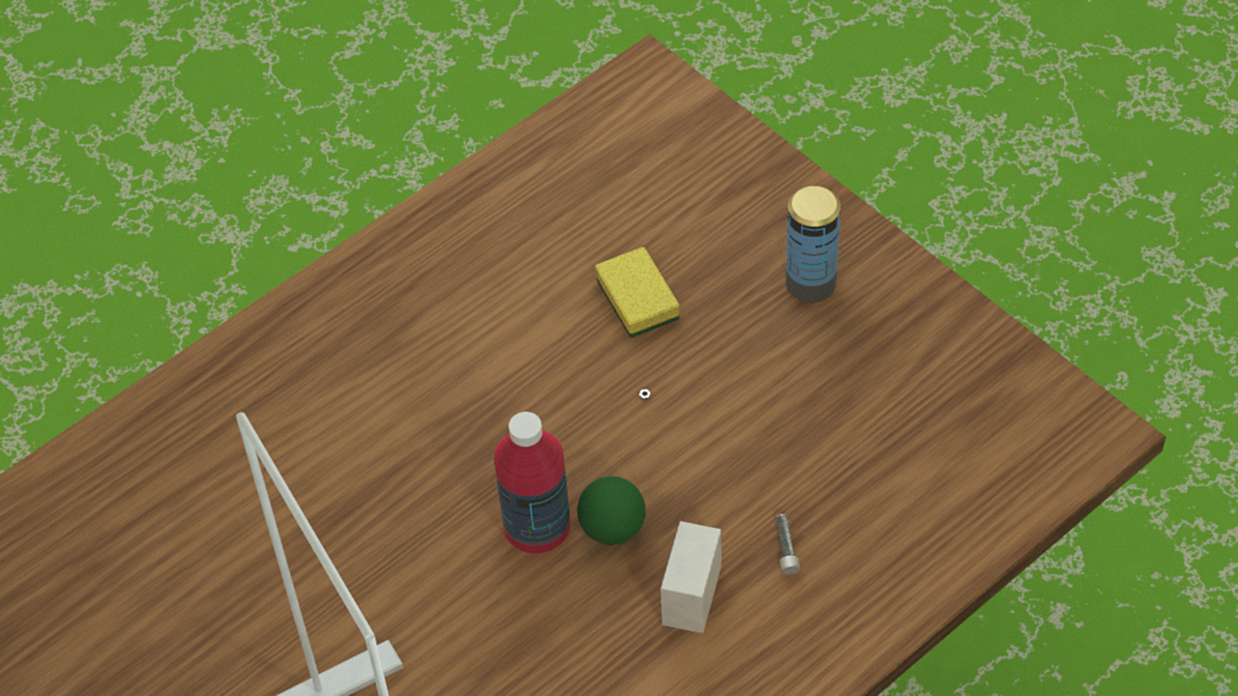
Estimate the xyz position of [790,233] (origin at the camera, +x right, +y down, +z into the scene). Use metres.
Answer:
(0.174, -0.116, 2.435)

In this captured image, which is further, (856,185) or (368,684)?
(856,185)

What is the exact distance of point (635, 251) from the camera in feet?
8.290

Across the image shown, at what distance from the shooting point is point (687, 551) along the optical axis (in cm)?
225.4

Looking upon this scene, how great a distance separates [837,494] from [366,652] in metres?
0.487

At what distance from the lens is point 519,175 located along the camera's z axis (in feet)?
8.625

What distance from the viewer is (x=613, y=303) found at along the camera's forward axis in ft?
8.206

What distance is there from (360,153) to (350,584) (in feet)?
4.612

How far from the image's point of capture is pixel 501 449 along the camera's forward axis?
2.252 meters

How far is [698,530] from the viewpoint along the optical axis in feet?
7.438

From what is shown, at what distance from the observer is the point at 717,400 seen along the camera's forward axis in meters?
2.439

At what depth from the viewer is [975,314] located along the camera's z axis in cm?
249.3

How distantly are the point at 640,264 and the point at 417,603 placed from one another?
44.9 cm

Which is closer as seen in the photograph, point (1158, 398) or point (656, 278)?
point (656, 278)

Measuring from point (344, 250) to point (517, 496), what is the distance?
0.445 m

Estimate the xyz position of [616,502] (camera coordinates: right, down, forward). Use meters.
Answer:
(-0.002, 0.148, 2.294)

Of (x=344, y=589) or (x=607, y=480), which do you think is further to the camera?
(x=607, y=480)
